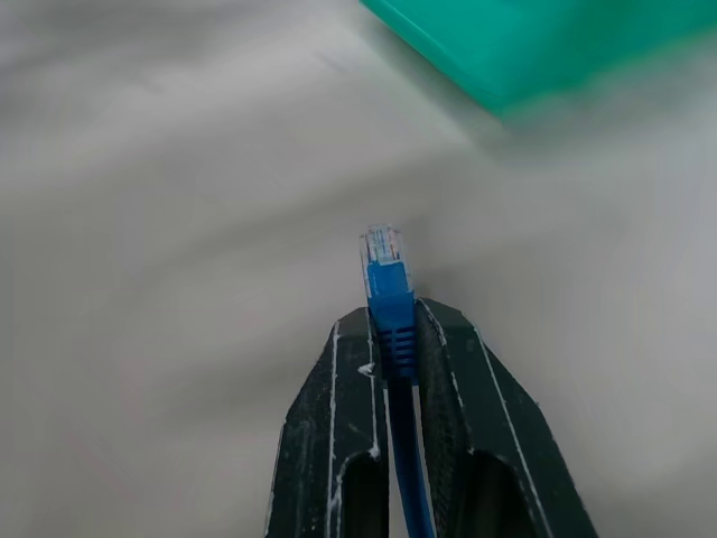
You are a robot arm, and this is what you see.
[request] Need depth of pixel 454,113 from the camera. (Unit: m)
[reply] 0.17
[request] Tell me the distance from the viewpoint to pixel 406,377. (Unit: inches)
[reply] 3
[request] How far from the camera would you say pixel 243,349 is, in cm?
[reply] 11
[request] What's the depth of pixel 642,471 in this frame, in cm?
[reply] 9
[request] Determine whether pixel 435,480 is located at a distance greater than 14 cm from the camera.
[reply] no
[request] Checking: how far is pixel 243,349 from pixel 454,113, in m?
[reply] 0.11
